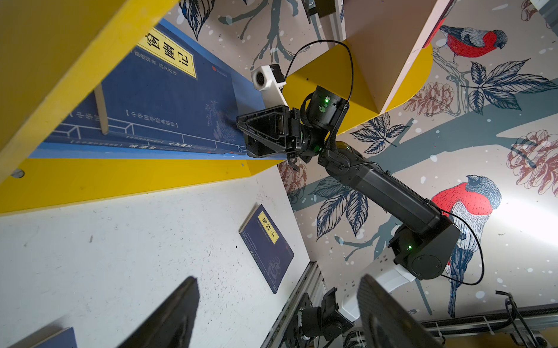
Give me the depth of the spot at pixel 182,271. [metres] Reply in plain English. The distance from the camera to the spot at pixel 182,271 is 0.327m.
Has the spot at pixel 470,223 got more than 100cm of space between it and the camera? No.
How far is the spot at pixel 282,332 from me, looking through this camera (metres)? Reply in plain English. Relative to the camera, the spot at pixel 282,332 sits at a depth of 0.492m.
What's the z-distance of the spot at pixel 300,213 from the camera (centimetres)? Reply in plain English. The spot at pixel 300,213 appears at a camera distance of 90.1cm.
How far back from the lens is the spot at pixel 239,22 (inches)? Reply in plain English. The distance from the camera to the spot at pixel 239,22 is 22.1in.
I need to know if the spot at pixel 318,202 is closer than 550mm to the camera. No.
